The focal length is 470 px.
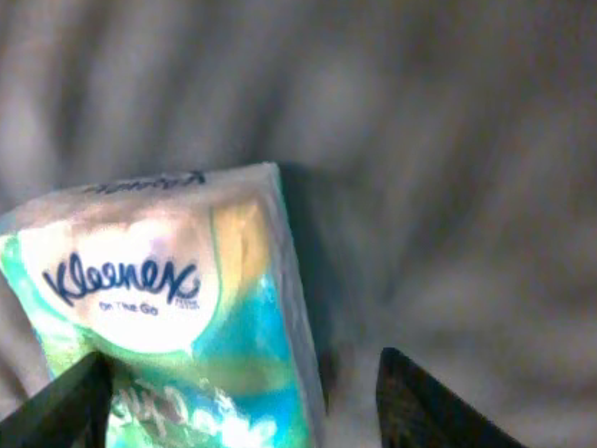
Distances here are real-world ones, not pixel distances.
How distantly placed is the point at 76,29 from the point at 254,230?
53 mm

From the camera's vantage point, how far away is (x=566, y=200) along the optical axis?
0.311 ft

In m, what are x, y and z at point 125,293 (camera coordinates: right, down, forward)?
(-0.029, 0.012, 0.077)

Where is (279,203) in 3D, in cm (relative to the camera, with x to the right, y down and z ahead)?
(-0.4, -0.4, 9.0)

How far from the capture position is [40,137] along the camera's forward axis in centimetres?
9.3

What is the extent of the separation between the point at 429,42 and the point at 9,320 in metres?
0.115

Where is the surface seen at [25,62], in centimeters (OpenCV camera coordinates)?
(-5.5, -3.2, 8.7)

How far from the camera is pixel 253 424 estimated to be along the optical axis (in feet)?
0.282

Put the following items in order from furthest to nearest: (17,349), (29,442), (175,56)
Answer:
(17,349)
(175,56)
(29,442)

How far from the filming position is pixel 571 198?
9.5 centimetres

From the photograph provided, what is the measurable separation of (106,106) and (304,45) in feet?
0.134

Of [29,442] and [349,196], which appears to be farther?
[349,196]

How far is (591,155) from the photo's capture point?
91 millimetres

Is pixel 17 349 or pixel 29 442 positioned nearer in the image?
pixel 29 442

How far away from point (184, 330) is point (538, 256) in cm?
7.2

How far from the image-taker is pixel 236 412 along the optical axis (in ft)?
0.278

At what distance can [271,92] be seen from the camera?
0.289ft

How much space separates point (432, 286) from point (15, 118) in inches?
3.75

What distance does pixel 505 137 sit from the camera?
90 mm

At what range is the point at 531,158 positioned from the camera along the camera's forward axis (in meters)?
0.092

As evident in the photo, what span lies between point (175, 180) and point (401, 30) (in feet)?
0.163

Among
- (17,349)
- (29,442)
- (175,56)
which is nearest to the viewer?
(29,442)

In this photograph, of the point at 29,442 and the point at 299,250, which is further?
the point at 299,250
